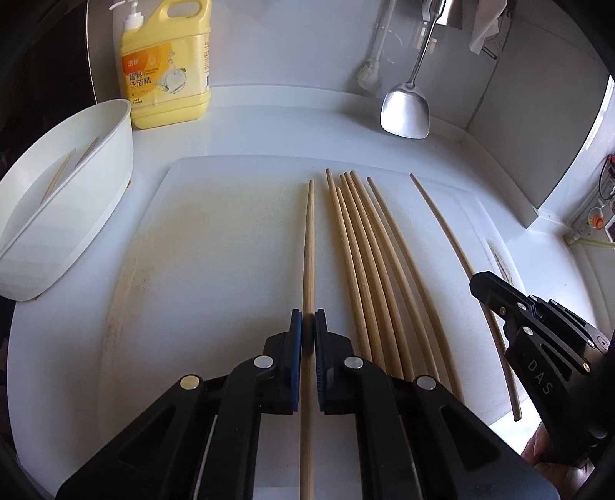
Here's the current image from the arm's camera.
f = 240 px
### Can you tell if the white cutting board seen at (215,239) is more than 70mm away from the camera?
yes

### How far does point (132,201) lie from the point of view of this shot? Use mm. Leave out the unit.
188

### How far is the steel spatula seen at (405,109) from me, looking through this camera? Use mm. Leave out the unit.
307

### depth from camera for the white brush seen at (368,77)
Use mm. Leave out the unit.
314

### How far back from the lens is point (483,176)? Use mm. Leave out the unit.
353

### Say how far the white cutting board seen at (215,239) is from the white brush seen at (368,77). Use mm. Leave out the unit.
377

### what depth is point (253,120) at
Use mm. Leave out the unit.
305

